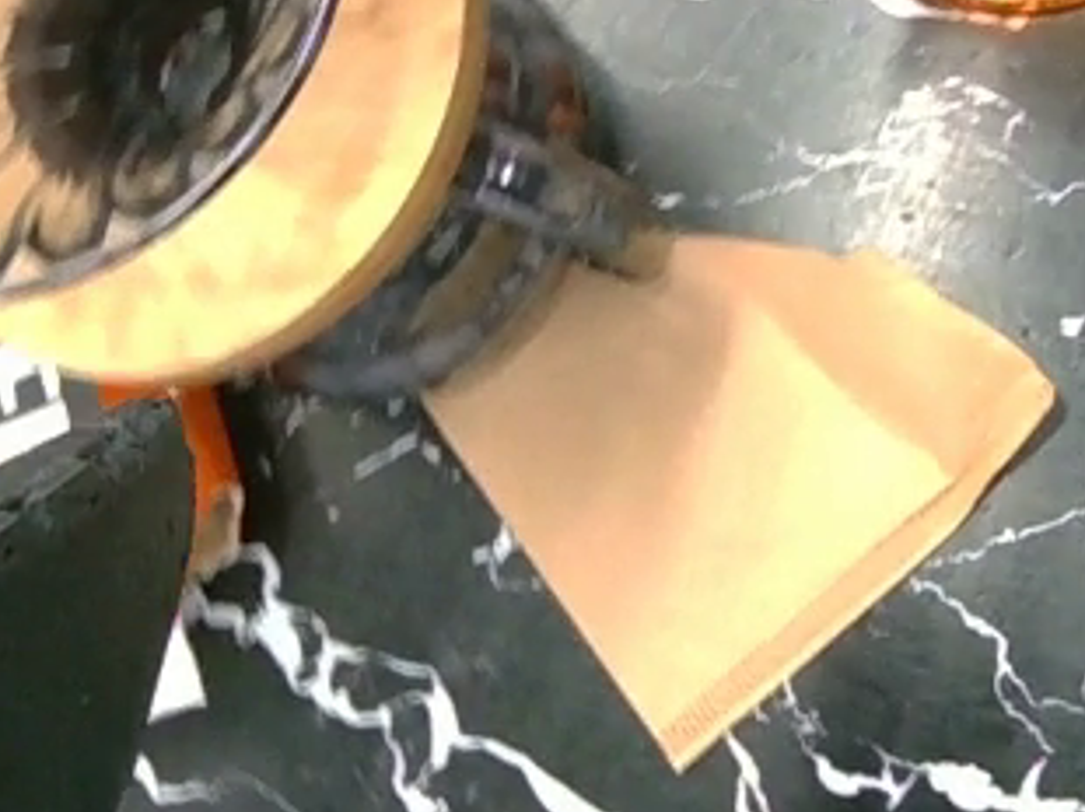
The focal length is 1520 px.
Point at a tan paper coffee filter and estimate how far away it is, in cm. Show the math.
Pixel: (743, 425)
Opposite edges: (551, 588), (908, 274)
Apparent size = sqrt((908 - 551)^2 + (588 - 274)^2) = 475 px
Real size ≈ 10.6 cm
Distance from the camera = focal length * real size / apparent size = 1520 * 10.6 / 475 = 33.9 cm
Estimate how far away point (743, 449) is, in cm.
33.4
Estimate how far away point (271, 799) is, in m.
0.347
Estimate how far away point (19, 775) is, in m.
0.109
